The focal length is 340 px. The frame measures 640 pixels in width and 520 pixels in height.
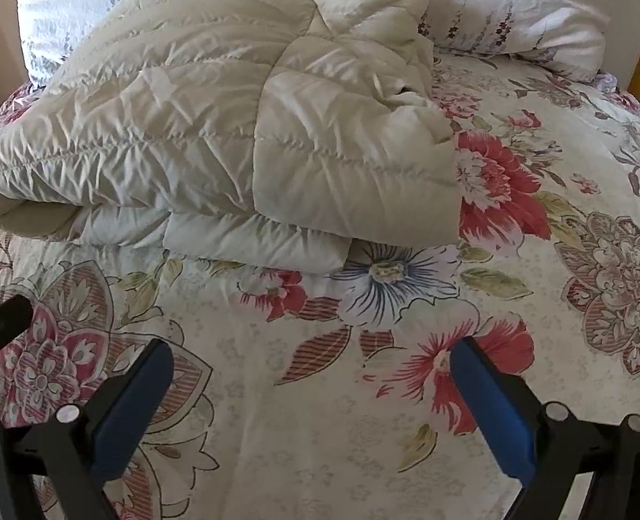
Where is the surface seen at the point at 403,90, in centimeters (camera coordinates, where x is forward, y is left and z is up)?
(14.7, -4.1, 8.3)

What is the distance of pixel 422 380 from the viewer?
12.8cm

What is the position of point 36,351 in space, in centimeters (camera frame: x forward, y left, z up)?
(13.2, 15.6, -5.2)

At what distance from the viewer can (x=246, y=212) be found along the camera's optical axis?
132mm

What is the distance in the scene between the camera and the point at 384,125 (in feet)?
0.409

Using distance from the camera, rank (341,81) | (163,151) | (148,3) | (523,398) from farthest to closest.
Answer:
(148,3) > (341,81) > (163,151) > (523,398)

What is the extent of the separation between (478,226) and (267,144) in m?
0.129

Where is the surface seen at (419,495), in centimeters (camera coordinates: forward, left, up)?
(9.5, -3.6, -8.4)

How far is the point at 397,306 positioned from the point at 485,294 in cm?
4.8

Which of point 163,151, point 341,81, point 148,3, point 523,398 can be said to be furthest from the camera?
point 148,3

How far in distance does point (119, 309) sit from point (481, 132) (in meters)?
0.280

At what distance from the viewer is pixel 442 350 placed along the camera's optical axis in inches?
5.35

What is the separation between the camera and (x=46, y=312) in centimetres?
14.7

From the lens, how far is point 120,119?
109 millimetres

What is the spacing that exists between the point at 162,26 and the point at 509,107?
301 millimetres

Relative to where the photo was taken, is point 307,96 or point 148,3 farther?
point 148,3

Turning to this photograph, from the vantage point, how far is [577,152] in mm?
226

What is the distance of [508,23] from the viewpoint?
0.908 ft

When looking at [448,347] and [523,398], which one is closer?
[523,398]

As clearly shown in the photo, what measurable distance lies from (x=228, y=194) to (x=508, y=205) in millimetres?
170

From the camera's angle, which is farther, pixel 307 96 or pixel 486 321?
pixel 486 321

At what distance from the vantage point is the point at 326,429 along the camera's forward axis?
116 mm

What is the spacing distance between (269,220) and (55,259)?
156mm
